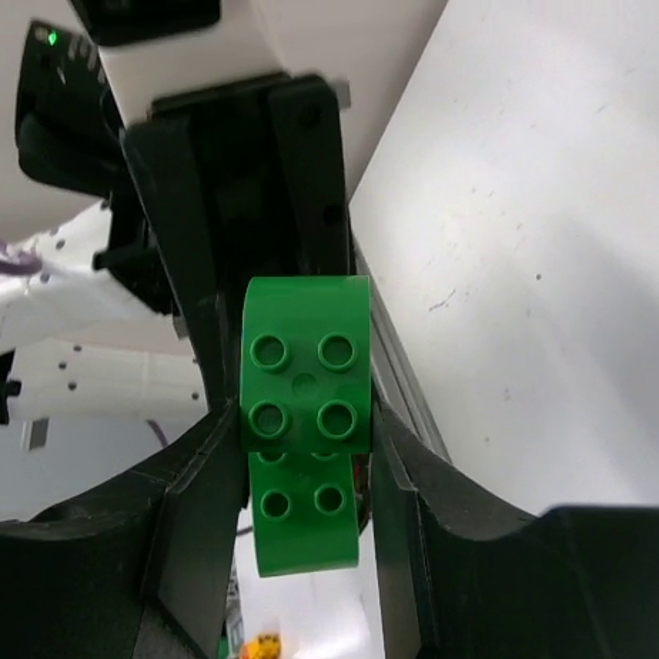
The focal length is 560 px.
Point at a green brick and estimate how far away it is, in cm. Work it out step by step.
Position in the image: (305, 512)
Endpoints: (252, 515), (355, 507)
Size in the image = sqrt((355 - 252)^2 + (515 - 507)^2) = 103 px
Real size: about 2.7 cm
Distance from the camera = focal length * real size / size in the image = 560 * 2.7 / 103 = 14.7 cm
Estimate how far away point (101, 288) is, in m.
0.339
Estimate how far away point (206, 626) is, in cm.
9.7
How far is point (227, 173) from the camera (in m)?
0.191
